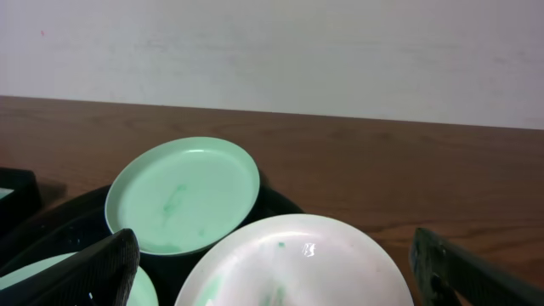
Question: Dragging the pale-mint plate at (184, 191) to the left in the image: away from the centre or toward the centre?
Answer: away from the centre

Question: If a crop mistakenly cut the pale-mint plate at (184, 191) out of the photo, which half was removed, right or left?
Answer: left

